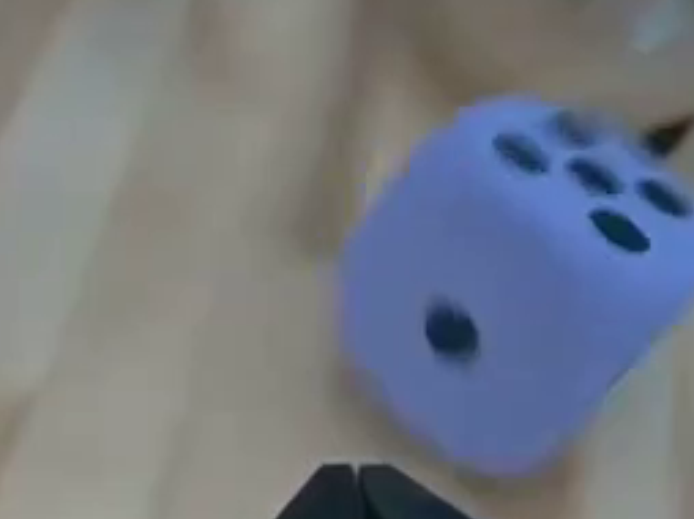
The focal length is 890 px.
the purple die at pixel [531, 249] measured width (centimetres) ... 10.7
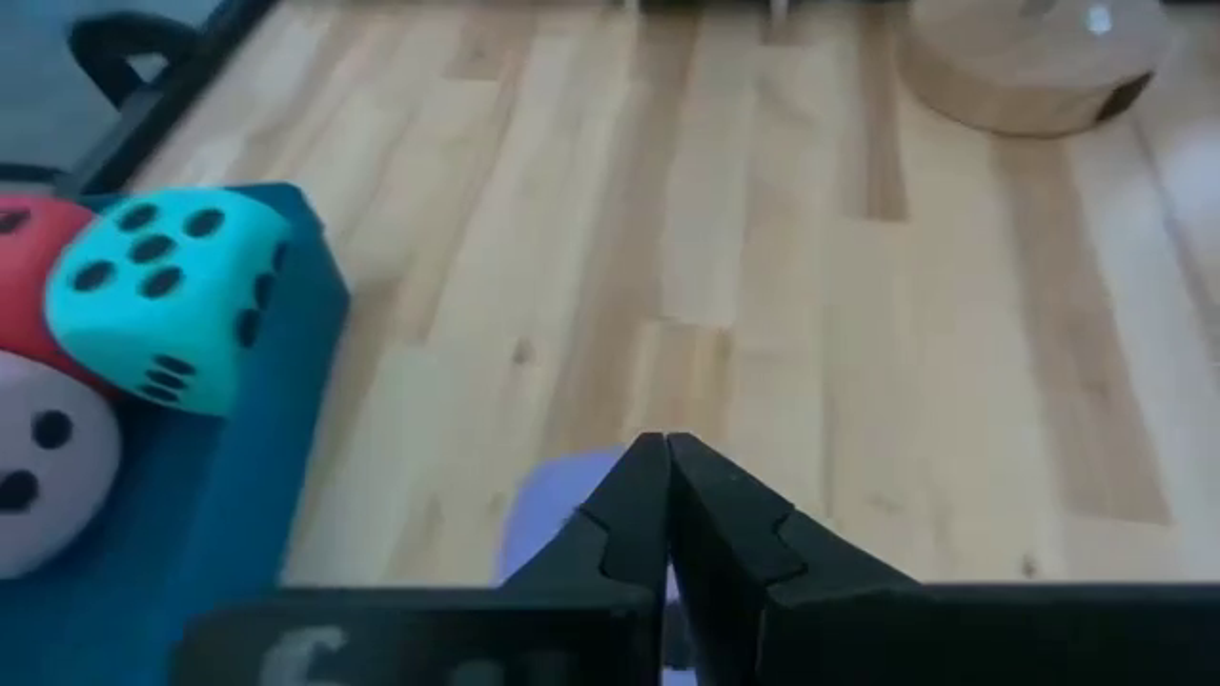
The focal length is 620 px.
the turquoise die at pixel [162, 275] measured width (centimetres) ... 8.5
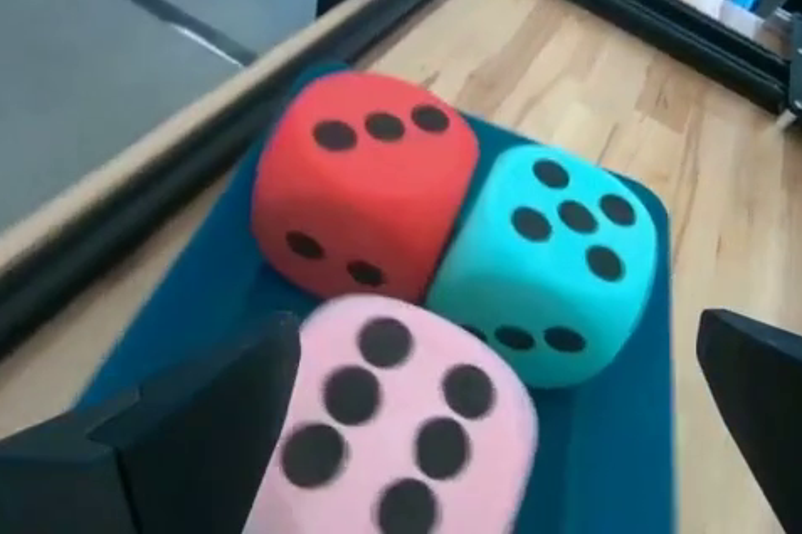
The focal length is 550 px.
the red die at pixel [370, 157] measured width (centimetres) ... 7.6
